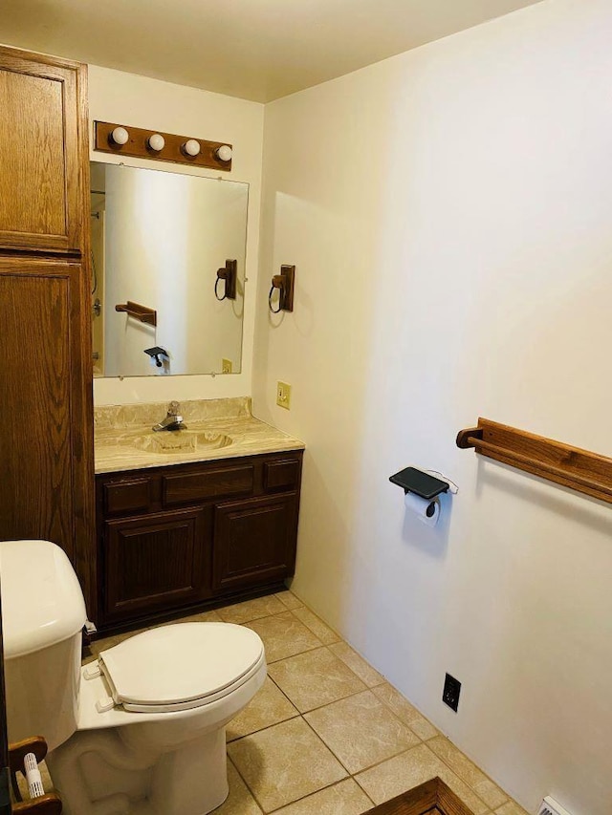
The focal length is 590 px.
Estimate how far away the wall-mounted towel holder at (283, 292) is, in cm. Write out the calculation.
Endpoints: (281, 265), (279, 313)
Actual size ≈ 21.9 cm
Apparent size = √((281 - 279)² + (313 - 265)²) = 48 px
Distance = focal length · actual size / apparent size = 590 · 21.9 / 48 = 269.2 cm
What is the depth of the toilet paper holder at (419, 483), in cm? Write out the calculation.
Endpoints: (395, 473), (445, 493)
Actual size ≈ 17.8 cm
Apparent size = √((445 - 395)² + (493 - 473)²) = 54 px
Distance = focal length · actual size / apparent size = 590 · 17.8 / 54 = 194.5 cm
